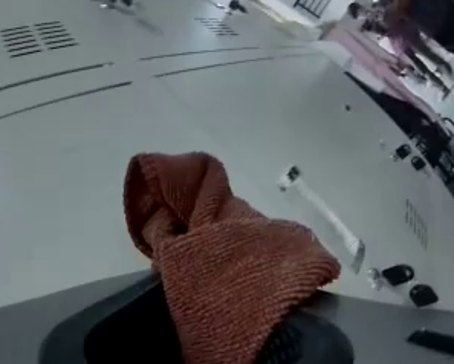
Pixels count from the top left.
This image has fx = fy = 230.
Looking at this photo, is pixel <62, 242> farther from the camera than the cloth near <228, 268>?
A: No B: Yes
B
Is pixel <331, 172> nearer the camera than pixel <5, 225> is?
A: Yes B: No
B
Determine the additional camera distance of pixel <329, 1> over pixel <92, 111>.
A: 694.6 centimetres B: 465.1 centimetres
B
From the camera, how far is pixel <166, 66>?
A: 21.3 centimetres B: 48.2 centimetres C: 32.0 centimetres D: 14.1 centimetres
A
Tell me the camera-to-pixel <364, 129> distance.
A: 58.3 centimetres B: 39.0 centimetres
B
